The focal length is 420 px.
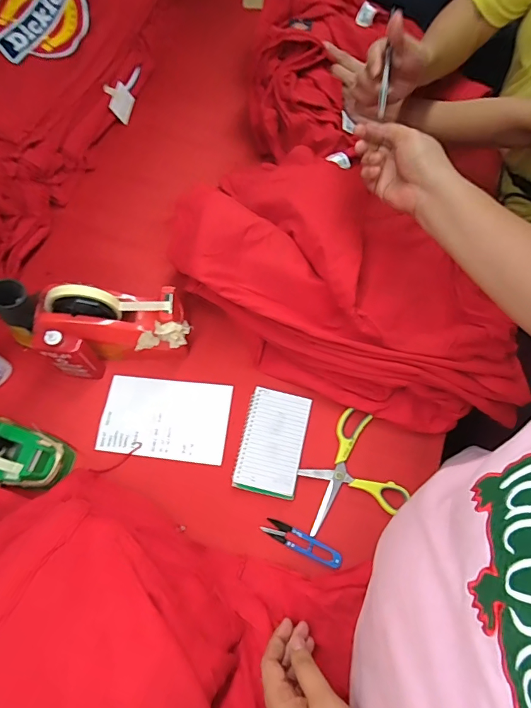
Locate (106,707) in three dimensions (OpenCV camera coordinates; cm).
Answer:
(-13.7, 30.7, 35.0)

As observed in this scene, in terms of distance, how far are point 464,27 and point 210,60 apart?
0.450 meters

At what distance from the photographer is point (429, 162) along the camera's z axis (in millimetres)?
462

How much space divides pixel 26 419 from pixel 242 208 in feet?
1.329

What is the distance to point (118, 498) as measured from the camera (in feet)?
1.581

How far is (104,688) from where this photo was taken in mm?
354

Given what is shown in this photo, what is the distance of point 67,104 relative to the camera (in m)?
0.680

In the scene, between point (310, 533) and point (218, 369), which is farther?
point (218, 369)

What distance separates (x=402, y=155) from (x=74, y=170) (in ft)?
1.720

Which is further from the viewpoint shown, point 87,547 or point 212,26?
point 212,26

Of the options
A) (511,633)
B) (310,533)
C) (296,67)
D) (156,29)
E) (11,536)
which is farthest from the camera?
(156,29)

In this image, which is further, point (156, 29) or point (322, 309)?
point (156, 29)

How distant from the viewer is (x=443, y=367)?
0.545 metres

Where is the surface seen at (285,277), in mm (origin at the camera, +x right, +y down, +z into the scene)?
(26, -99, 554)

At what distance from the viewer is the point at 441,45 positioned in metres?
0.675

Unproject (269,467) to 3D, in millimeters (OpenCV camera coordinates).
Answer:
(5, 150, 539)

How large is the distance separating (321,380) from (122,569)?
33.6 centimetres

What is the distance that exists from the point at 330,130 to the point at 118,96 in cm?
37.5

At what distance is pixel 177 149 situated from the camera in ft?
2.441

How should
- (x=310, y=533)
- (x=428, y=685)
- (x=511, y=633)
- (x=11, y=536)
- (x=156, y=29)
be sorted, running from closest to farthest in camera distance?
1. (x=511, y=633)
2. (x=428, y=685)
3. (x=11, y=536)
4. (x=310, y=533)
5. (x=156, y=29)

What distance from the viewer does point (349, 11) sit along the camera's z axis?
0.727 metres

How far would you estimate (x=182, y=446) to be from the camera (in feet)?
1.819

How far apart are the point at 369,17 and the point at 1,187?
0.640 meters
